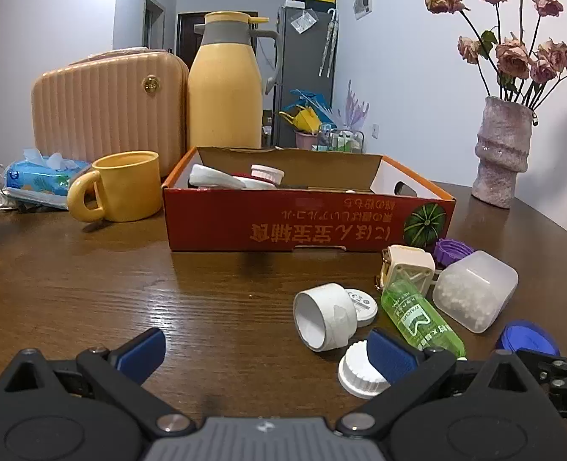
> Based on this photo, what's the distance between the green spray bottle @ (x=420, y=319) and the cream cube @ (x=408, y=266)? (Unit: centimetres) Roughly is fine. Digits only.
6
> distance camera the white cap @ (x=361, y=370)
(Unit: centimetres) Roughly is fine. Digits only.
18
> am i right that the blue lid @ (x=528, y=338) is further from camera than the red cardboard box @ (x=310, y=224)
Nope
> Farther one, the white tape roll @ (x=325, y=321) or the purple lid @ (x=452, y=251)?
purple lid
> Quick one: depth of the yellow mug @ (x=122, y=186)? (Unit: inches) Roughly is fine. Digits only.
14
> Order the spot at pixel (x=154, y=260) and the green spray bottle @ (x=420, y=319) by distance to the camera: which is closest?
green spray bottle @ (x=420, y=319)
